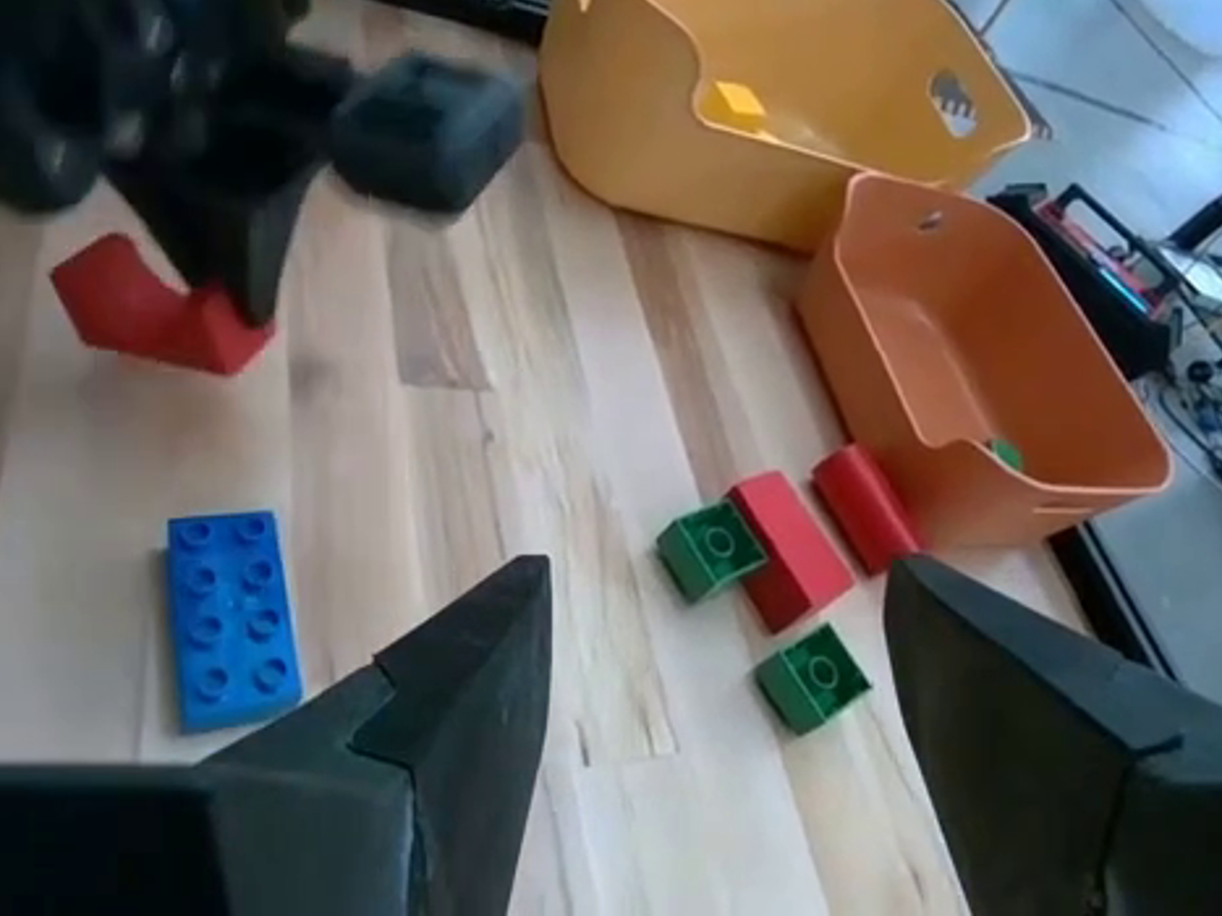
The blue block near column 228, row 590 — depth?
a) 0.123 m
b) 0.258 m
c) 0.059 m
b
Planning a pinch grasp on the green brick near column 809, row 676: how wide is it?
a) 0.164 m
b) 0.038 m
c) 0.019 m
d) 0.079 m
b
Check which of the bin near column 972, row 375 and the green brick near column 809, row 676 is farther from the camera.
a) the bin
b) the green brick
a
